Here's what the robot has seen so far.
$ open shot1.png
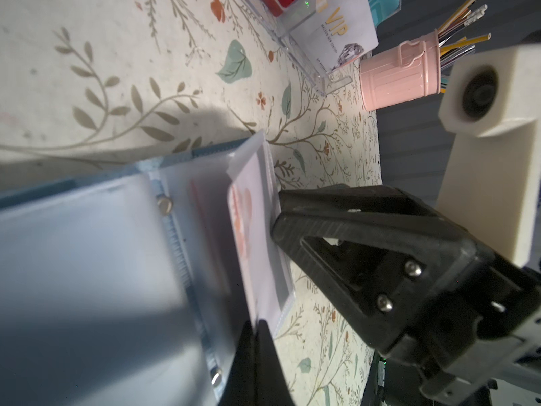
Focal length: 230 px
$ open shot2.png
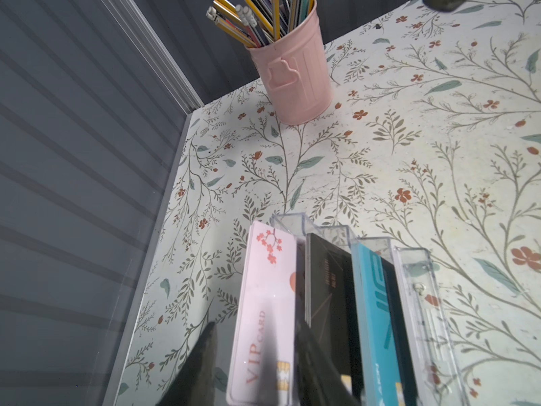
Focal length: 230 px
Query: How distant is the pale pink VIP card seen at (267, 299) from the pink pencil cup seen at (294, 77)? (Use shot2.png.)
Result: around 25.9 cm
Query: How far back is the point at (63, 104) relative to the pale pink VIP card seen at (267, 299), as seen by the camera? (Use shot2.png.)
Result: around 16.9 cm
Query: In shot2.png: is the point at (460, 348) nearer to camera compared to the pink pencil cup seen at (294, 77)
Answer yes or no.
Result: yes
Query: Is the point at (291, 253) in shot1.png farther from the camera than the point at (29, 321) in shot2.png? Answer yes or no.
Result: no
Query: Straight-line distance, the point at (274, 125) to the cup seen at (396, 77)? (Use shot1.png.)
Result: around 35.7 cm
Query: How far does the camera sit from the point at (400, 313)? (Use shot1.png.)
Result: around 11.2 cm
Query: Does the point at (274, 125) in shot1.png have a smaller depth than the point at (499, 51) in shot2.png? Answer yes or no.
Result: yes
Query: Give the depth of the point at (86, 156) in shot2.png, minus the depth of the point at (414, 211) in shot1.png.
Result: 17.2 cm
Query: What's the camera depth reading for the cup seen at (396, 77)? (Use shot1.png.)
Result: around 40.7 cm
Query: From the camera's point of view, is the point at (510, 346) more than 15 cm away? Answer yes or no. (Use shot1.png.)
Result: no
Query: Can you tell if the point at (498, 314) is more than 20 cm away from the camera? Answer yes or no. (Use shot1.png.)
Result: no
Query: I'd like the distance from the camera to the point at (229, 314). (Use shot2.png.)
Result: around 24.1 cm
